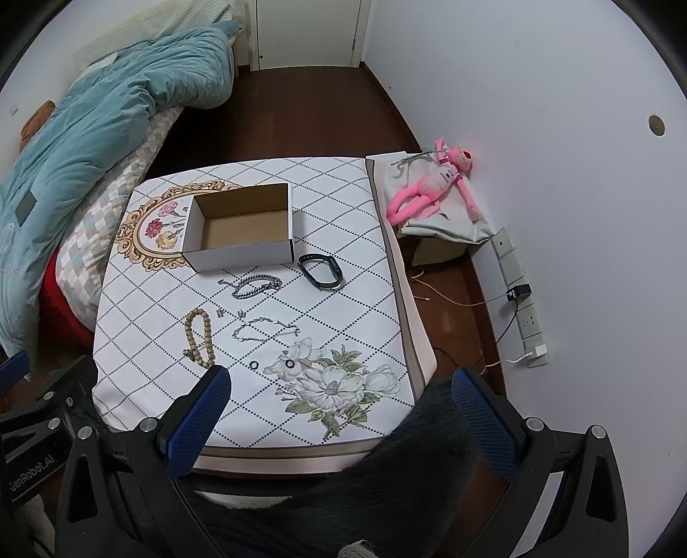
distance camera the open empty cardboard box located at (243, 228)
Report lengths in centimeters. 45 cm
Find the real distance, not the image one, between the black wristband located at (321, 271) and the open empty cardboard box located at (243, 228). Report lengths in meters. 0.17 m
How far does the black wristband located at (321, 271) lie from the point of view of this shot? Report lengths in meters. 0.43 m
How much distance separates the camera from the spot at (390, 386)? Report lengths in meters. 0.37 m
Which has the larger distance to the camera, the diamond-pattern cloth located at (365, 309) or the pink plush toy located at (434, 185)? the pink plush toy
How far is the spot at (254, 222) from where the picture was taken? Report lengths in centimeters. 45 cm
